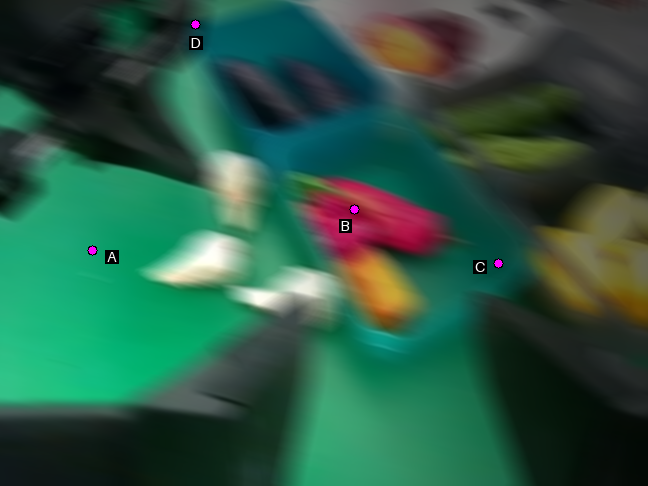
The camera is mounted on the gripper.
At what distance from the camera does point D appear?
Approximately 32.6 centimeters.
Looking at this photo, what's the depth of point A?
37.3 centimeters.
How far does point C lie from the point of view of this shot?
The camera is 31.7 centimeters from point C.
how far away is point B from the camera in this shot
That's 35.2 centimeters.
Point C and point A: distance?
Looks like 32.4 centimeters.
